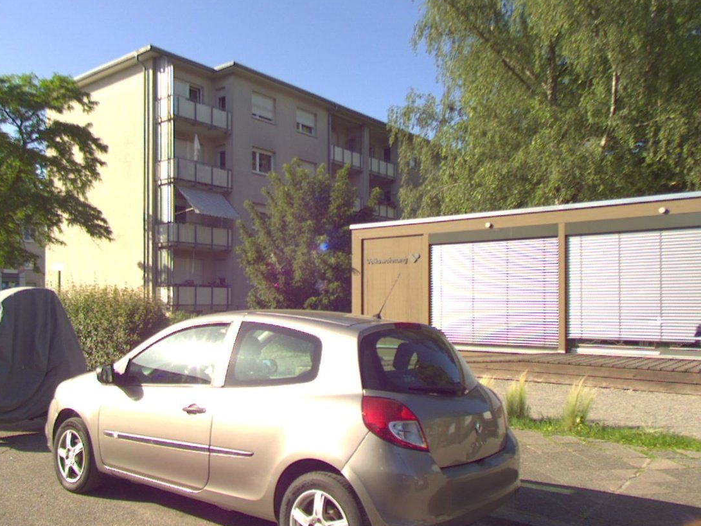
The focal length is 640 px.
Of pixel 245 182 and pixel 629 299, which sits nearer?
pixel 629 299

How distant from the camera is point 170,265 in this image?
86.6ft

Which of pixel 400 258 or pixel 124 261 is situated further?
pixel 124 261

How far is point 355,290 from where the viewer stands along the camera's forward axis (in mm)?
16300

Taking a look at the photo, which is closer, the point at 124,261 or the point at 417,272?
the point at 417,272

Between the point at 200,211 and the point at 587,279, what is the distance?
17871 millimetres

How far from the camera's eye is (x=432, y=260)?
46.4ft

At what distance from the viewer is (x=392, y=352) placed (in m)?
3.71

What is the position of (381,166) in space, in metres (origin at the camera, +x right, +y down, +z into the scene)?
(1.81, -5.82, 40.90)

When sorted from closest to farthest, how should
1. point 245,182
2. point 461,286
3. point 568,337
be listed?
point 568,337 < point 461,286 < point 245,182

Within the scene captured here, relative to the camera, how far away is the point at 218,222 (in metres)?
30.2

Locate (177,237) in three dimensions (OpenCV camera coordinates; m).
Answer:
(-7.36, -1.07, 26.64)

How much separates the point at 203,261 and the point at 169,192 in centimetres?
414

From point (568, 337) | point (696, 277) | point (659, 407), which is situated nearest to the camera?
point (659, 407)

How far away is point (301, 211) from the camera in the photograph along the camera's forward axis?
54.9 feet

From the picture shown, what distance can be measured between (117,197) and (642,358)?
23500 mm

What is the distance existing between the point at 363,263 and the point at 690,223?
20.7ft

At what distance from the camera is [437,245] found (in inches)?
555

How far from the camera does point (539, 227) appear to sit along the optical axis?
511 inches

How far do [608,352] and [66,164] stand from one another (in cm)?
2162

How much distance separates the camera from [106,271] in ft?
94.5

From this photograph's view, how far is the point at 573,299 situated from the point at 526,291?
845 millimetres

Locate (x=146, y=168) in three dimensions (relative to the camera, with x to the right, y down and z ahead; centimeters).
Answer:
(-891, -403, 2732)
